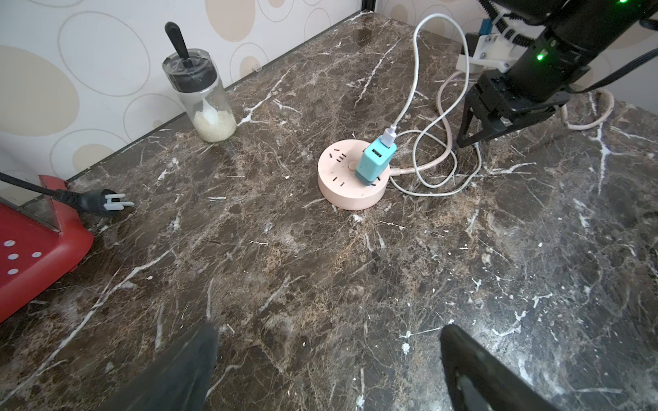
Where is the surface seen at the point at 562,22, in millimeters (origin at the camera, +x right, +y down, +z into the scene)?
(234, -169, 228)

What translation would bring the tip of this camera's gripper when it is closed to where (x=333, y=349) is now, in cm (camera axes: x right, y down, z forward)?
(0.7, 8.9, 14.2)

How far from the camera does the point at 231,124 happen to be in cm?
38.6

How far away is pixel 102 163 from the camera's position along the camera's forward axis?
1.216 feet

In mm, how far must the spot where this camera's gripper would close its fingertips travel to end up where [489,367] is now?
56

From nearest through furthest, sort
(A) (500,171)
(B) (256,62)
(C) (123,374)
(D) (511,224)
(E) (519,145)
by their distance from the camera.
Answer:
(C) (123,374), (D) (511,224), (A) (500,171), (E) (519,145), (B) (256,62)

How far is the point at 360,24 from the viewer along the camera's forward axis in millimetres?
603

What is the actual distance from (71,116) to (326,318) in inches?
18.26

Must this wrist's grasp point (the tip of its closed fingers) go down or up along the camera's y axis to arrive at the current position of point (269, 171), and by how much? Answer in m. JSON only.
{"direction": "up", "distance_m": 0.098}

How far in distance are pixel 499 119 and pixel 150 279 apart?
1.551 feet

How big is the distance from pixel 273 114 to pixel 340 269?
0.293 meters

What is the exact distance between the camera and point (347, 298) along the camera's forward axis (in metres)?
0.262

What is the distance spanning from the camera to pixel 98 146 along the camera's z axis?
38.4 centimetres

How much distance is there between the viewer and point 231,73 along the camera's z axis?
1.631 feet

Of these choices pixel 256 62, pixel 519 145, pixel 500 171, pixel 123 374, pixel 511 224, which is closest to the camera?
pixel 123 374

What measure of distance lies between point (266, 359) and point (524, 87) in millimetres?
409

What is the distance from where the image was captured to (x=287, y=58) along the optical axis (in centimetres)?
52.0

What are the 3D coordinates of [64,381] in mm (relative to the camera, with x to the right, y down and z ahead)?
(-256, 162, 224)

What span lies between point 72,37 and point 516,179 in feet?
2.156

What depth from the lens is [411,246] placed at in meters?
0.293

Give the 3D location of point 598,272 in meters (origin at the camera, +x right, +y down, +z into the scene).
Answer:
(0.327, 0.077, 0.277)

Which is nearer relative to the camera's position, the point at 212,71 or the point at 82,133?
the point at 212,71

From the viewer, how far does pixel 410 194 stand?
333mm

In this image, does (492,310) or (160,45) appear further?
(160,45)

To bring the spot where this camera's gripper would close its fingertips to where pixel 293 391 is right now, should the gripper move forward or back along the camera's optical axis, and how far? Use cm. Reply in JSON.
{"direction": "forward", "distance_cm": 12.5}

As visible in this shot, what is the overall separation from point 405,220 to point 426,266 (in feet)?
0.202

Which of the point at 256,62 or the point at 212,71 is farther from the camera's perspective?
the point at 256,62
